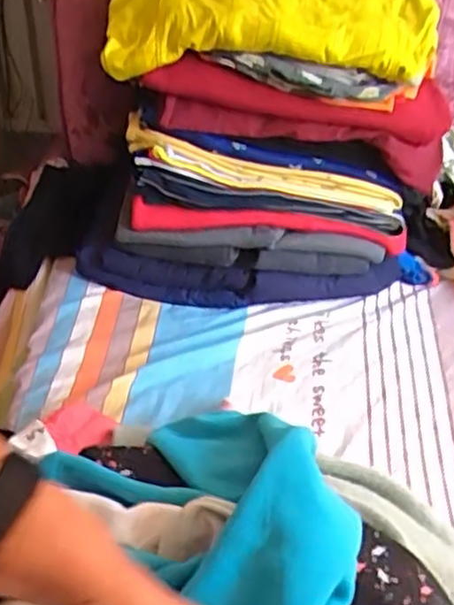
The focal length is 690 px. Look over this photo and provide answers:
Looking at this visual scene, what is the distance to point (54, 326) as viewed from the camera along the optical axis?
1.05 metres

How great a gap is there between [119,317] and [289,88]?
16.60 inches

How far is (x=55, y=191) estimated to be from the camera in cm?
134.6

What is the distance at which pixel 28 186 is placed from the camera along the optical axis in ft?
4.40

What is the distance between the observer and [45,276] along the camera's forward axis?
3.721 ft

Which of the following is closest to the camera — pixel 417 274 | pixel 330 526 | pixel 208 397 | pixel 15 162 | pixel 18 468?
pixel 18 468

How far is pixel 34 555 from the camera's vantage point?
0.34 metres

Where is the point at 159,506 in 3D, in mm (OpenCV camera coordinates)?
(-62, 188, 627)

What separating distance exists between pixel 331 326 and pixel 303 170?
245 mm

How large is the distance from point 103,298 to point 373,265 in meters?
0.43

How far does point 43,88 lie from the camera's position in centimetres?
144.7

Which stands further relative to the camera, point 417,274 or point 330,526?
point 417,274

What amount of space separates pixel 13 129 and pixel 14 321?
0.59 m

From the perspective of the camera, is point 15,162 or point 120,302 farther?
point 15,162

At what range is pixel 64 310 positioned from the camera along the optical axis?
1070mm

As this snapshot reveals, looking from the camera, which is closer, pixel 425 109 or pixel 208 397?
pixel 208 397

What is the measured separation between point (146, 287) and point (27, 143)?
60.6 centimetres

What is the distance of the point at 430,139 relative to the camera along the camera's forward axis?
3.573 feet

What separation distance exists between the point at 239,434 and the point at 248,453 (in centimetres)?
3.2

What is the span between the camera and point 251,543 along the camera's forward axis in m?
0.54

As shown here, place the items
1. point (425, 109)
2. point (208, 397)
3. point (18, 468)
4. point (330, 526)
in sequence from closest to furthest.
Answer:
1. point (18, 468)
2. point (330, 526)
3. point (208, 397)
4. point (425, 109)

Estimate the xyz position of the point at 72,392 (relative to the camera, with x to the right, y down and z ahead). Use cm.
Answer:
(-21.3, 12.4, 94.0)

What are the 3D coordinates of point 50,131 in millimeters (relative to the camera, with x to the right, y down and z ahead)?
(-380, -366, 1499)
